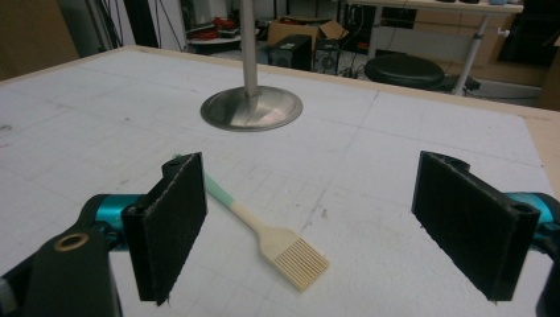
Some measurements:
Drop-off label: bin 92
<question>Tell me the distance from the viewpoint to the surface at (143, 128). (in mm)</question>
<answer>around 373 millimeters</answer>
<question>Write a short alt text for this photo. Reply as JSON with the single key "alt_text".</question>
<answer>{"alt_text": "A pastry brush lying on a white tabletop between two black gripper jaws, with a metal pole stand behind it"}</answer>
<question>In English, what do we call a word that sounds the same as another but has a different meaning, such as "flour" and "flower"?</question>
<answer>It is called a homophone.</answer>
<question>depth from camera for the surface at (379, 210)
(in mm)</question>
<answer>around 251 millimeters</answer>
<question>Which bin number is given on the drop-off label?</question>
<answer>Bin 92</answer>
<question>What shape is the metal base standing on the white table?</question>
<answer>Round, like a disc</answer>
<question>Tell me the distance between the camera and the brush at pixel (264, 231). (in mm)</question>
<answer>around 229 millimeters</answer>
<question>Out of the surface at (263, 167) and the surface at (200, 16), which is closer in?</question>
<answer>the surface at (263, 167)</answer>
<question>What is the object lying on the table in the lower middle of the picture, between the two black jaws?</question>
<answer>It is a pastry or basting brush with a pale head and a mint green handle end.</answer>
